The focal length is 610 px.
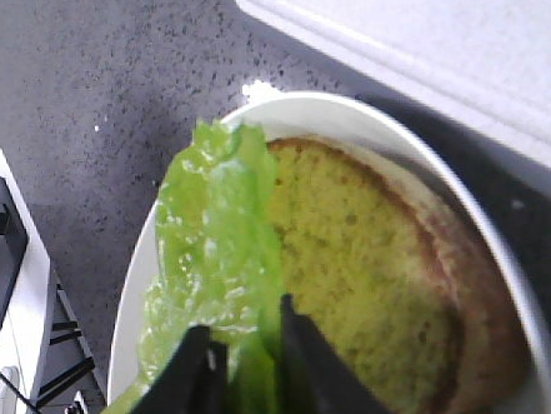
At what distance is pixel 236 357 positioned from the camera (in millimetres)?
109

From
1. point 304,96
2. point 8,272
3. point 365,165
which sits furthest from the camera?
point 8,272

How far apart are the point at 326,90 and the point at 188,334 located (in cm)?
11.4

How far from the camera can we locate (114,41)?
346mm

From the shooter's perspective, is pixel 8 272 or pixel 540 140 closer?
pixel 540 140

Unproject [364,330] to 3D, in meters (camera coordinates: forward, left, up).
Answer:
(0.139, -0.020, -0.027)

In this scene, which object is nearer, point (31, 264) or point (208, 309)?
point (208, 309)

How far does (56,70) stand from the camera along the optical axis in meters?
0.423

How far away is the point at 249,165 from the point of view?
0.431ft

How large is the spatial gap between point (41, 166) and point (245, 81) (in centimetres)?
24.1

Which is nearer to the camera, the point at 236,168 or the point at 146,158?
the point at 236,168

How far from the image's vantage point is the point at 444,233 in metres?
0.133

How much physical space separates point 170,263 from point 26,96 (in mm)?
383

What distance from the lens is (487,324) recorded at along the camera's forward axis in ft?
0.410

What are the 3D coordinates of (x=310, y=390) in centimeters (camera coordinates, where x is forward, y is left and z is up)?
(8.8, -0.5, -2.6)

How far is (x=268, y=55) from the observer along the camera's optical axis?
0.226 meters

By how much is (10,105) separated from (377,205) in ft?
1.486

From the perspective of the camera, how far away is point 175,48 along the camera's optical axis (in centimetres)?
28.5

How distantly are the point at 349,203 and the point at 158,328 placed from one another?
57 mm

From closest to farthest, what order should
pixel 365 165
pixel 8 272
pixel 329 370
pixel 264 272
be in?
pixel 329 370 < pixel 264 272 < pixel 365 165 < pixel 8 272

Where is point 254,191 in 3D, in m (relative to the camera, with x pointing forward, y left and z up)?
(0.128, 0.004, 0.003)

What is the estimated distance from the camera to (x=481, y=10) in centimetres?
15.0

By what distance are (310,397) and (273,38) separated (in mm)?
160
